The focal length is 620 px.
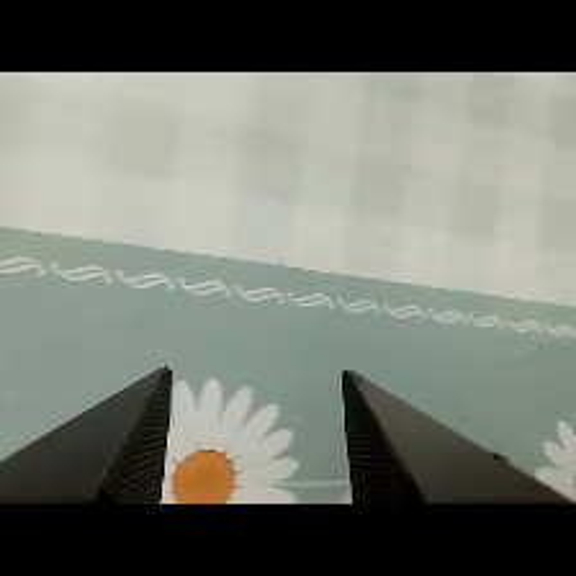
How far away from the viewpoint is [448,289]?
424mm

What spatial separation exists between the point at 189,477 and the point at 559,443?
0.285 metres

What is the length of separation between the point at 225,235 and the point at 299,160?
6.8 cm

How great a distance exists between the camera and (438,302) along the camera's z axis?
42.1 centimetres

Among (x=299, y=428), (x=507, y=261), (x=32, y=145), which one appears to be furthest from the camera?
(x=507, y=261)

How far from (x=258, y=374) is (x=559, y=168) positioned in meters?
0.278

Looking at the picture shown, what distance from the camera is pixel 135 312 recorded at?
343mm

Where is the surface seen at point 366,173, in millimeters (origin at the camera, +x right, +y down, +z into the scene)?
(63, -81, 399)

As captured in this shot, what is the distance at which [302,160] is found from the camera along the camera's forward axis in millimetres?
381

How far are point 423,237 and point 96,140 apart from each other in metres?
0.218

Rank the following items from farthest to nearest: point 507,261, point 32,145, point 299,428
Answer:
point 507,261, point 299,428, point 32,145

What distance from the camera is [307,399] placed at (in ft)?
1.260

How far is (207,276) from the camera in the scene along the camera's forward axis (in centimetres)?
35.9

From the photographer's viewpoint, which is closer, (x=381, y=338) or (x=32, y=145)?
(x=32, y=145)

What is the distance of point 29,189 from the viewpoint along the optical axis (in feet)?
1.057

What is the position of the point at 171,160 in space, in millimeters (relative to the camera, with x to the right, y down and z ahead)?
(-55, -78, 350)

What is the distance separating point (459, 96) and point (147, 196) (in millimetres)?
229

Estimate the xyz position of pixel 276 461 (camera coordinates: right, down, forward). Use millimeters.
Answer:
(5, 100, 376)

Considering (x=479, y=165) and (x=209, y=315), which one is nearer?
(x=209, y=315)

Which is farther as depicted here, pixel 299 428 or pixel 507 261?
pixel 507 261

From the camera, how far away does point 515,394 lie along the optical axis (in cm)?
44.7

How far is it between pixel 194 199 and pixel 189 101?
0.184 feet

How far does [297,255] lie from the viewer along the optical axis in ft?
1.250
